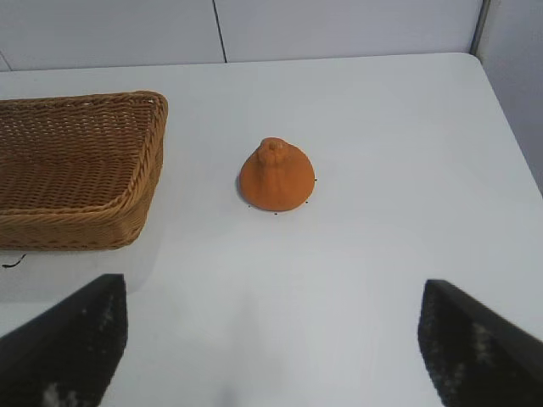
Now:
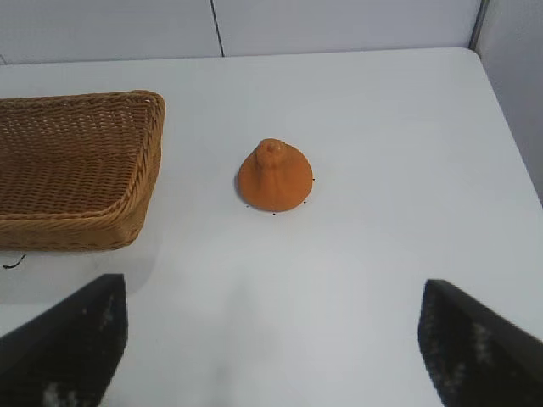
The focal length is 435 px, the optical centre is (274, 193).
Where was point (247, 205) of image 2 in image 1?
[249, 205]
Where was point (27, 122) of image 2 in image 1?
[31, 123]
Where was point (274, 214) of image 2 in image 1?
[276, 213]
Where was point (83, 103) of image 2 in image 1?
[86, 103]
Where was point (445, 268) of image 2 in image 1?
[449, 266]
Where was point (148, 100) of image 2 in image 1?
[151, 100]
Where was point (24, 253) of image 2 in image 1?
[24, 252]
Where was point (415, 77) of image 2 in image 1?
[417, 81]
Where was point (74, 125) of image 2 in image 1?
[77, 126]
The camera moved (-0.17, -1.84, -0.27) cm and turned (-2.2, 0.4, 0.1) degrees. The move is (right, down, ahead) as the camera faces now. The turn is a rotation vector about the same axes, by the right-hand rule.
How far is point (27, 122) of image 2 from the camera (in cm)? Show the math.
In image 1: (31, 123)
Lens distortion: small
Corrected for the turn = (31, 123) rotated by (2.2, -0.4, -0.1) degrees = (25, 106)
Shift in y = 106 - 122 = -16 px
Pixels from centre = 106 - 193 = -87 px
Depth = (focal length * move down - pixels from centre * move ahead) / shift = (435 * (-1.84) - (-87) * (-0.27)) / (-16) = (-800.4 - 23.49) / (-16) = -823.89 / (-16) = 51.5 cm
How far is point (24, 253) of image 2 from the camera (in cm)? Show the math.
In image 1: (24, 252)
Lens distortion: small
Corrected for the turn = (24, 252) rotated by (2.2, -0.4, -0.1) degrees = (21, 236)
Shift in y = 236 - 253 = -17 px
Pixels from centre = 236 - 193 = 43 px
Depth = (focal length * move down - pixels from centre * move ahead) / shift = (435 * (-1.84) - 43 * (-0.27)) / (-17) = (-800.4 - (-11.61)) / (-17) = -788.79 / (-17) = 46.4 cm
